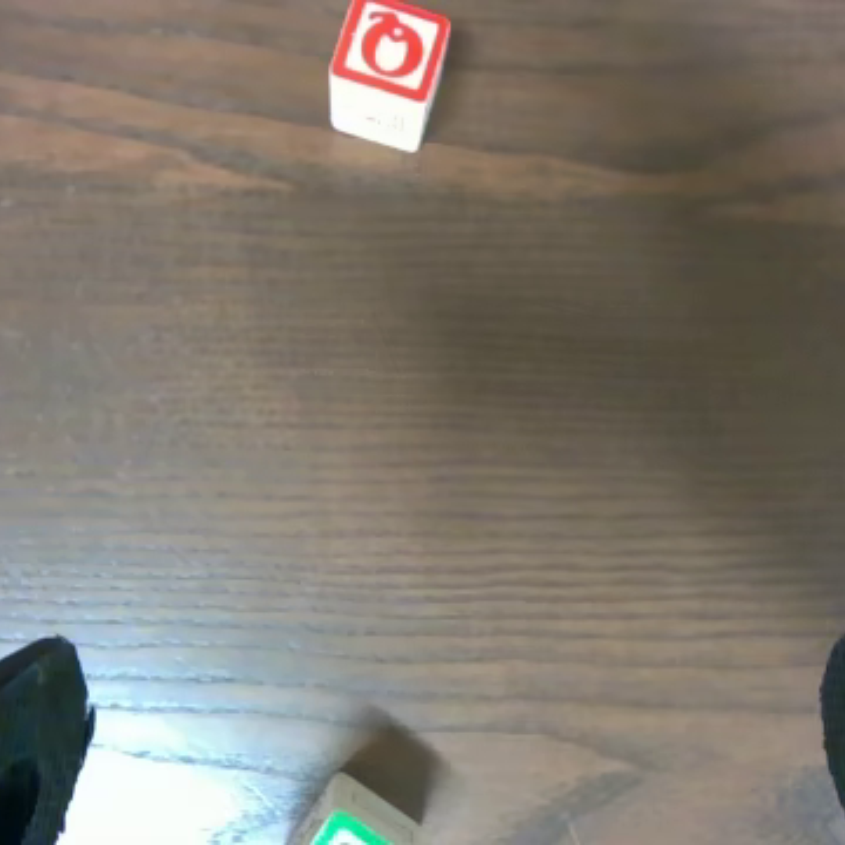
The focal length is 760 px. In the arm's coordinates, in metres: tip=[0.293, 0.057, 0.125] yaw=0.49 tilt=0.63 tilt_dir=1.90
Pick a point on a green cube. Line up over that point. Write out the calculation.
Green cube: pixel (357, 808)
Spot straight below the gripper: (392, 621)
Gap right in the picture ≈ -0.009 m
Gap up in the picture ≈ -0.046 m
Picture right, in the arm's axes = (cos(yaw), sin(yaw)) = (cos(0.49), sin(0.49)) = (0.882, 0.471)
Picture up, in the arm's axes = (-sin(yaw), cos(yaw)) = (-0.471, 0.882)
Move = gap right · picture right + gap up · picture up = -0.009 · (0.882, 0.471) + (-0.046) · (-0.471, 0.882) = (0.014, -0.045) m
New position = tip + move = (0.293, 0.057) + (0.014, -0.045) = (0.307, 0.012) m
Distance to move = √(0.014² + (-0.045)²) = 0.047 m
Lined up before the move (within 0.02 m)? 0.047 ≥ 0.02, so no
